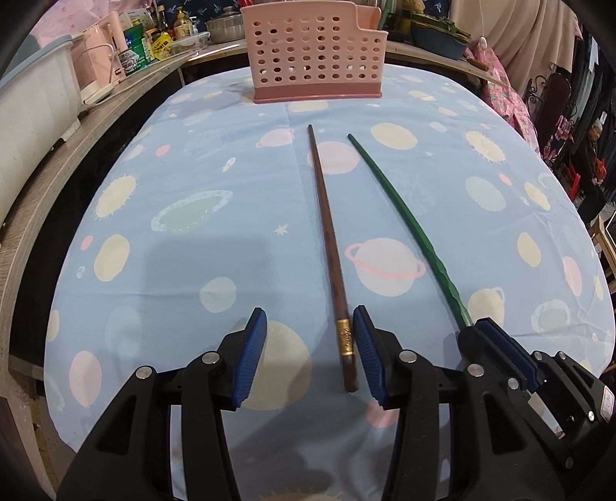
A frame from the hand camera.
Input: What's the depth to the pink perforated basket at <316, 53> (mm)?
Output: approx. 223 millimetres
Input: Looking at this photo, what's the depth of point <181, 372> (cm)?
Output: approx. 7.3 centimetres
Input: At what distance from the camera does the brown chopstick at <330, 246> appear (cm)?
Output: approx. 15.1 centimetres
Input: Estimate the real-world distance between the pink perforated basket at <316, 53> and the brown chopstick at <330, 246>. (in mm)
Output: approx. 255 millimetres
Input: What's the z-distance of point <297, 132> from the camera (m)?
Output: approx. 0.228 metres
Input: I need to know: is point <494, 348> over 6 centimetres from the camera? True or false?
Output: true
